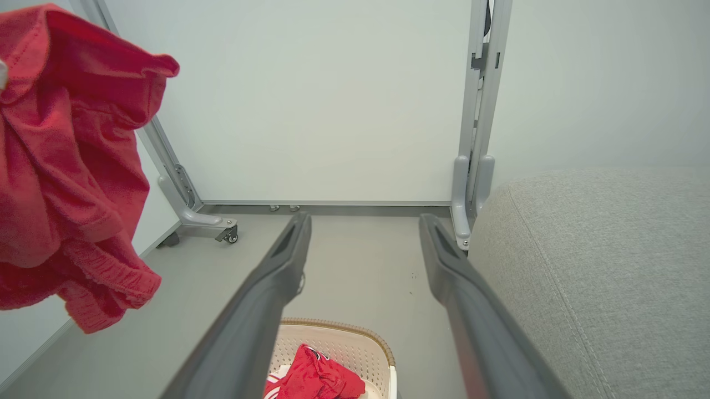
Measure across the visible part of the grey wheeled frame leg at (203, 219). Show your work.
Physical size ≈ 27.5 cm
Edges: (163, 193), (235, 239)
Size in pixels = √((235 − 163)² + (239 − 193)²) = 85 px
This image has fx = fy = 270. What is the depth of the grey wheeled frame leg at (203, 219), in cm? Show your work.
Distance = focal length × physical size / size in pixels = 270 × 27.5 / 85 = 87.4 cm
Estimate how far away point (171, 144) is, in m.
0.930
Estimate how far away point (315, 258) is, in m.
0.832
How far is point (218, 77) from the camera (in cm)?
77.1
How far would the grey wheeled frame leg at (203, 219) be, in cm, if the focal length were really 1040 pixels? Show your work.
Distance = focal length × physical size / size in pixels = 1040 × 27.5 / 85 = 336.5 cm
